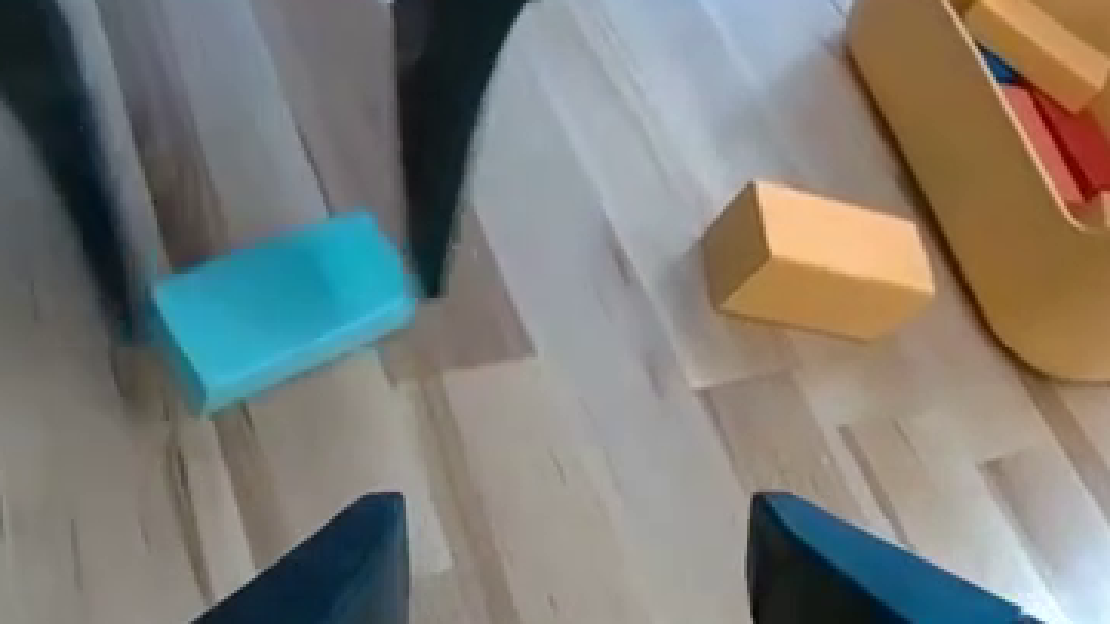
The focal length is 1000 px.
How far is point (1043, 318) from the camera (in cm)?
32.2
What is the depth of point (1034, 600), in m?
0.29
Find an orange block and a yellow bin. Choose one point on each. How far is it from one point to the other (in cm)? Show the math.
Orange block: at (816, 256), depth ≈ 28.7 cm
Yellow bin: at (1093, 241), depth ≈ 29.8 cm
Difference in the image plane ≈ 8.7 cm
Depth difference = 29.8 − 28.7 = 1.1 cm
Distance = √(difference in the image plane² + depth difference²) = √(8.7² + 1.1²) = 8.8 cm
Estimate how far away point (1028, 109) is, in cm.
40.3
